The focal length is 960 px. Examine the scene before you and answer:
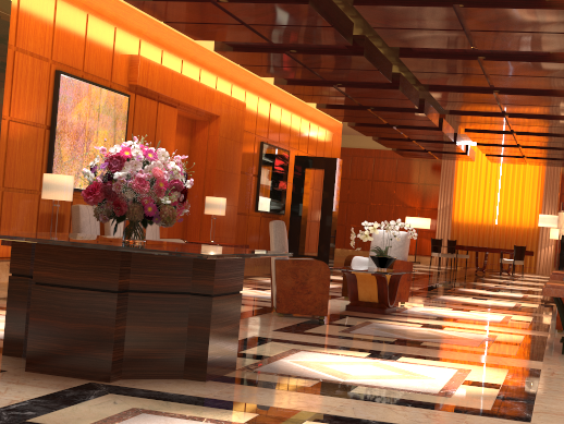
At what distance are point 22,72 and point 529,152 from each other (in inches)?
638

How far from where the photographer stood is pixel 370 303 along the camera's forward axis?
1109cm

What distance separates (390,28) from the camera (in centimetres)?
1116

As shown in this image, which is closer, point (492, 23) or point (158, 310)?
point (158, 310)

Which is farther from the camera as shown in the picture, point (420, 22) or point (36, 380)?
point (420, 22)

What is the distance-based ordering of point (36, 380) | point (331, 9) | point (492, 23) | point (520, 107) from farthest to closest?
point (520, 107)
point (331, 9)
point (492, 23)
point (36, 380)

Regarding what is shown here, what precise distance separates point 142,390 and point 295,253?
16.6 m

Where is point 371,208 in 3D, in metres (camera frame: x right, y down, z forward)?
(3.08, -0.11, 32.95)

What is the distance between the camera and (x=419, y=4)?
995cm

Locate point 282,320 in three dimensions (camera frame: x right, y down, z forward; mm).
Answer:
(7, 1051, 9300)

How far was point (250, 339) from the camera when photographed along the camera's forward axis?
764 centimetres

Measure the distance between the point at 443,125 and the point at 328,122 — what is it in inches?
174

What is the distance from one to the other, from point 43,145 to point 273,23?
317cm

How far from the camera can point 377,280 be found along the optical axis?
35.8 feet

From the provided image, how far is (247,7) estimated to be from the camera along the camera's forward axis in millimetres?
10672

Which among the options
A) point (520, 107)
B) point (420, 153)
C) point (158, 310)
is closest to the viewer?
point (158, 310)

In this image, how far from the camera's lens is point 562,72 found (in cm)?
1295

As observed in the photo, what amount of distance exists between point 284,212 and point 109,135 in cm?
878

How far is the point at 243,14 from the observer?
36.4 ft

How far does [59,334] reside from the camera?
531 centimetres

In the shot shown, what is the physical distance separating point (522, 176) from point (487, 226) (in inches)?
78.4

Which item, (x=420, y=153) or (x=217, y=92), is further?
(x=420, y=153)

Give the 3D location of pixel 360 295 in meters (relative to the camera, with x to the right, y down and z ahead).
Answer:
(0.91, 0.97, 11.11)
